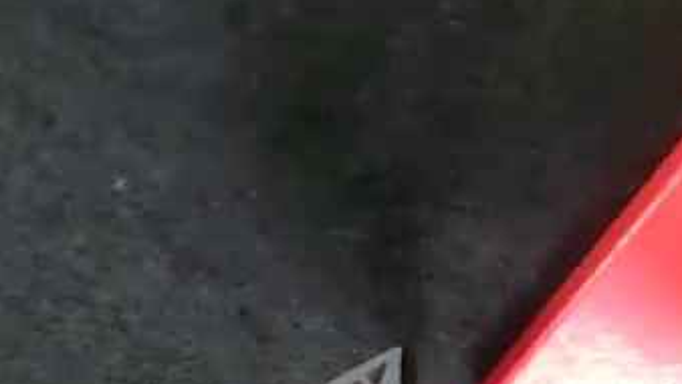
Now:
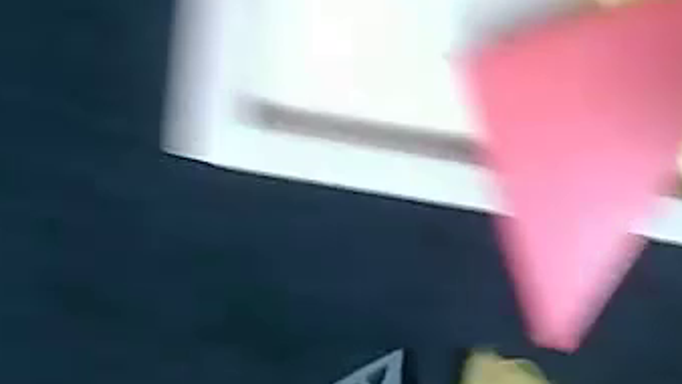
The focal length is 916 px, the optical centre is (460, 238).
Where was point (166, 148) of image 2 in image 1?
out of view
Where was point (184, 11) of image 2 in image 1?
out of view
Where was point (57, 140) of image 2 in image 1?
out of view
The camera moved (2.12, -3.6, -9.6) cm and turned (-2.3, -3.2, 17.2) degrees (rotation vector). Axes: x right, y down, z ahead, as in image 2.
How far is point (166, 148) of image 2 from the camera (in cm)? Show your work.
Match in image 1: out of view, so can't triangulate
Estimated depth ≈ 20.0 cm
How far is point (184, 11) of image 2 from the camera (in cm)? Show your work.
Match in image 1: out of view, so can't triangulate
Estimated depth ≈ 18.7 cm
